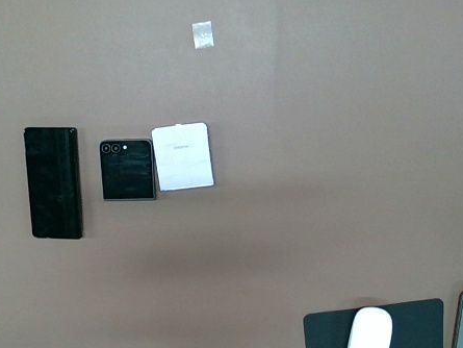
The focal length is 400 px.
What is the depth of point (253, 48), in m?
0.508
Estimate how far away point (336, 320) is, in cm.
60.4
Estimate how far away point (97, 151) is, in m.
0.557
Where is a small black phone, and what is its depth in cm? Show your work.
Position in the image: (127, 157)
Edge pixels: (126, 138), (128, 199)
Size in the image = sqrt((128 - 126)^2 + (199 - 138)^2) = 61 px
Real size ≈ 8.2 cm
Distance = focal length * real size / size in the image = 400 * 8.2 / 61 = 53.8 cm
